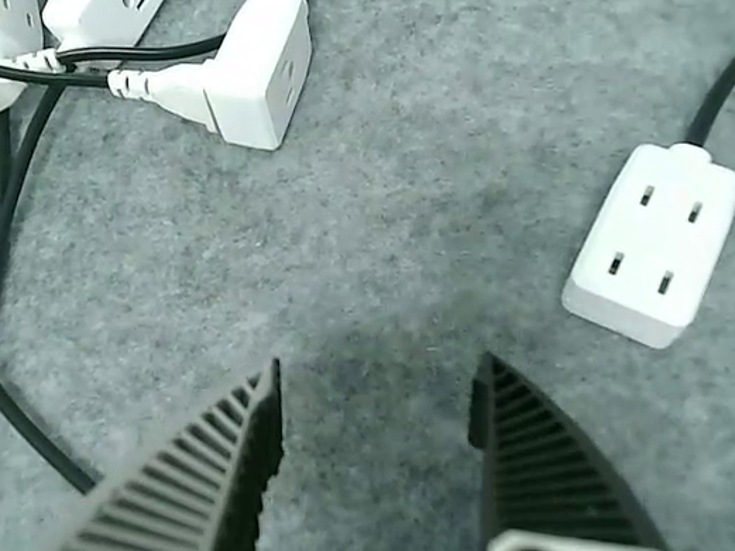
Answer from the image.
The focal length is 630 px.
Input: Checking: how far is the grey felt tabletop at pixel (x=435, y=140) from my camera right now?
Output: It's roughly 20.9 cm from the lens.
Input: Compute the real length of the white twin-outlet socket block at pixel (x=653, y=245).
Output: It's 5.6 cm long.
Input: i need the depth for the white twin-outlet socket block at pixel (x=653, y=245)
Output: I'd estimate 15.9 cm.
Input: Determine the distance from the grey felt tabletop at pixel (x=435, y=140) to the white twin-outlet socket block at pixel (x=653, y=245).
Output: Close to 7.8 cm.
